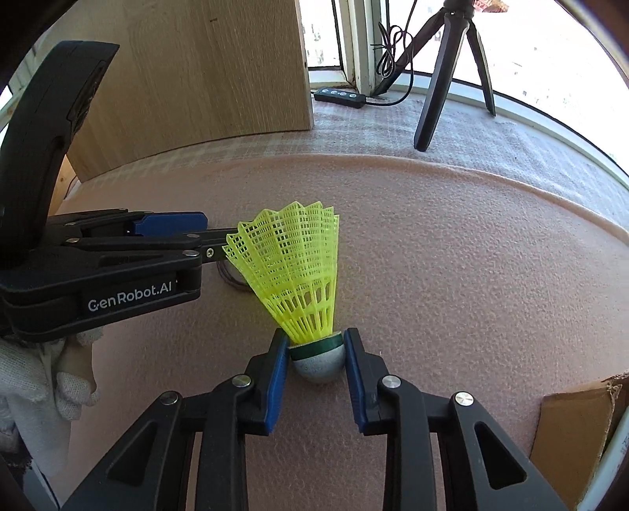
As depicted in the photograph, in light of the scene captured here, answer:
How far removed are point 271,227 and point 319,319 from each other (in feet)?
0.16

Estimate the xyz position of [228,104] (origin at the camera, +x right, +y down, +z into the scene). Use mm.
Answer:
(-97, -186, 207)

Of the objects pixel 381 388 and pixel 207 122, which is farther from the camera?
pixel 207 122

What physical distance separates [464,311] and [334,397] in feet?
0.30

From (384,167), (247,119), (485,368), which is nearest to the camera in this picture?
(485,368)

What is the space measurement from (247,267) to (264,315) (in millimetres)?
41

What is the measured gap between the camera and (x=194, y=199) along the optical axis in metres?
0.20

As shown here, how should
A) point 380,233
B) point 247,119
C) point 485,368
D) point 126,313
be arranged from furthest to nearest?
point 247,119 → point 380,233 → point 485,368 → point 126,313

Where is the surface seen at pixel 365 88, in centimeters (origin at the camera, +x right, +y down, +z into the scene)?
(6.6, -24.5, 24.9)

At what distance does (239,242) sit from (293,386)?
0.08 metres

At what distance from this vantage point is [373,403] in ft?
0.23

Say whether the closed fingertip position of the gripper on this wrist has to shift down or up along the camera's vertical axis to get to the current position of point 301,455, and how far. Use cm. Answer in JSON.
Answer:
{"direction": "down", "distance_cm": 6.1}

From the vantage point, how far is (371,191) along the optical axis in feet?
0.57

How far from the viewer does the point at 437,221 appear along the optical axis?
6.06 inches

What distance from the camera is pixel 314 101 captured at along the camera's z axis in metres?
0.27

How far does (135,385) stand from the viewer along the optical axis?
0.421ft

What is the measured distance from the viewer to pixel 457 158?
18.6cm

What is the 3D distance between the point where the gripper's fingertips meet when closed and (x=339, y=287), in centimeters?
3.3

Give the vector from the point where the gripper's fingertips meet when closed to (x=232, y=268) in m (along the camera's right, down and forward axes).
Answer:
(-0.057, -0.040, 0.029)

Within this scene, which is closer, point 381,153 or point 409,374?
point 409,374

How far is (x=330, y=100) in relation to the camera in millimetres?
255

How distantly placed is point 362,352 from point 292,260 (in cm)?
5.0

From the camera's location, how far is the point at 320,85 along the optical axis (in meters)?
0.27

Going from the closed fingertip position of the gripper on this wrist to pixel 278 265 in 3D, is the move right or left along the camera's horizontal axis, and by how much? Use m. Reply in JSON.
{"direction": "left", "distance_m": 0.018}

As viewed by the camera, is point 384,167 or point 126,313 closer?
point 126,313

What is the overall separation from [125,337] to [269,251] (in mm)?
150

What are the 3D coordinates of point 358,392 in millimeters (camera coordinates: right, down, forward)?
(14, 40, 74)
